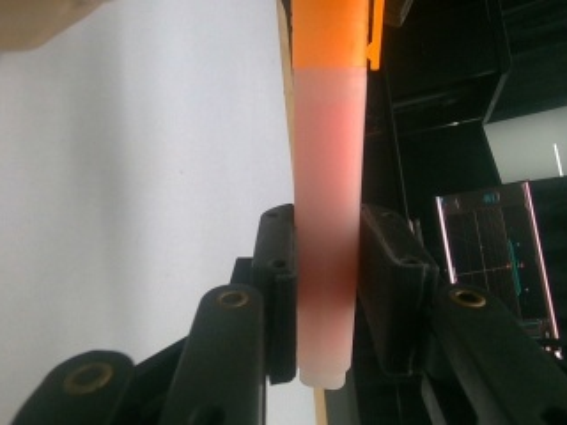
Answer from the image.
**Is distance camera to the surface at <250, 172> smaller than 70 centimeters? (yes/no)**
yes

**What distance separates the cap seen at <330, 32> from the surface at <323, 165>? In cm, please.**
3.1 centimeters

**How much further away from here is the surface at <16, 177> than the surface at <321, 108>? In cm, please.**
5.4 centimeters

